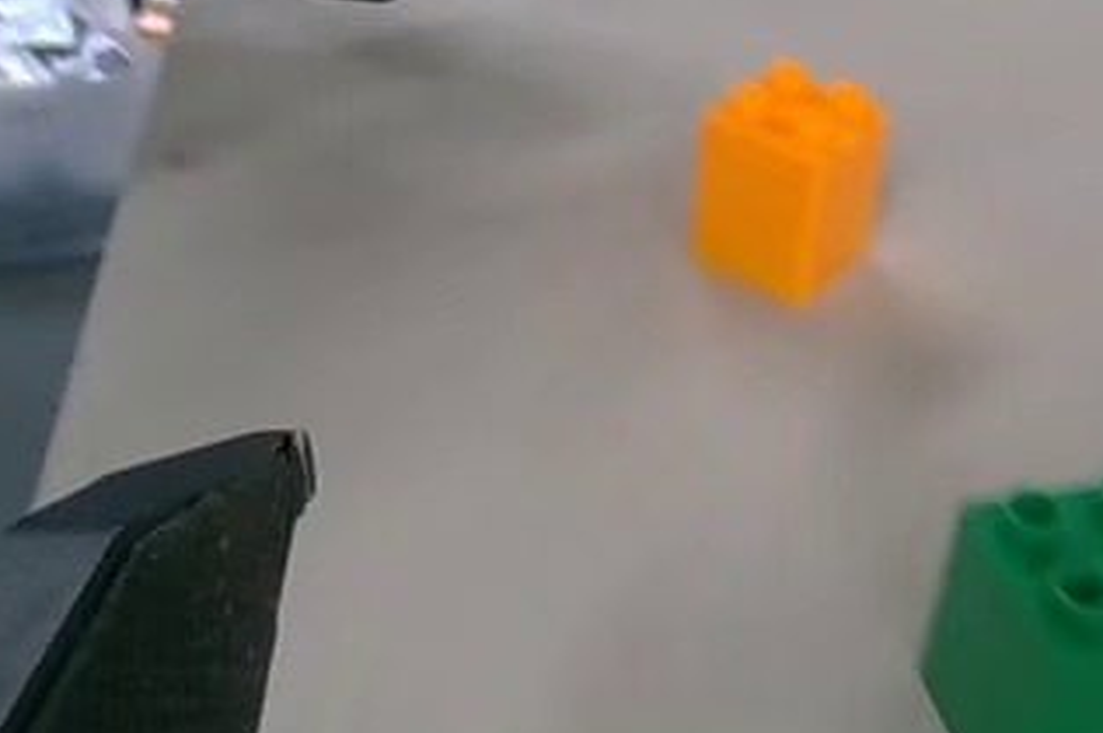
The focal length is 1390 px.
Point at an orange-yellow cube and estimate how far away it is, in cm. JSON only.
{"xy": [794, 144], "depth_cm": 29.7}
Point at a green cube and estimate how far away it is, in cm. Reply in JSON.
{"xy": [1087, 626], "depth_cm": 18.8}
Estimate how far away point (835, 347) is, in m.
0.302
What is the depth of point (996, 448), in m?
0.279
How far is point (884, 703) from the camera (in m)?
0.225
